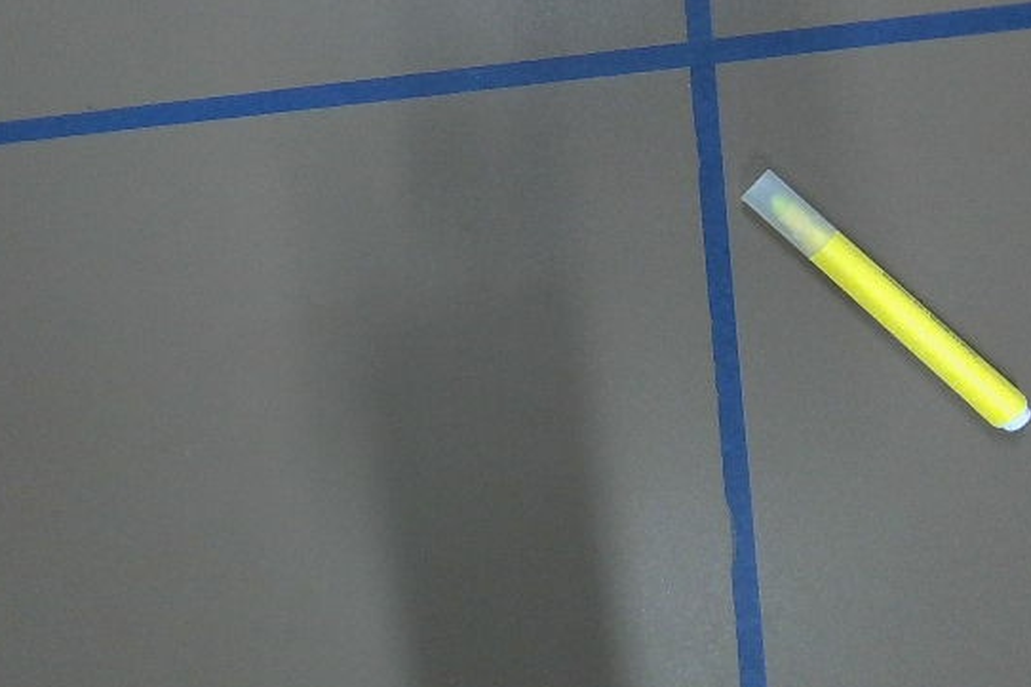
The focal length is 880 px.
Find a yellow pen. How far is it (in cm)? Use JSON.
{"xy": [900, 314], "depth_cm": 33.2}
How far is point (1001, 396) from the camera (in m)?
0.326
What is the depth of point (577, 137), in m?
0.361
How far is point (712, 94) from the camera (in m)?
0.354
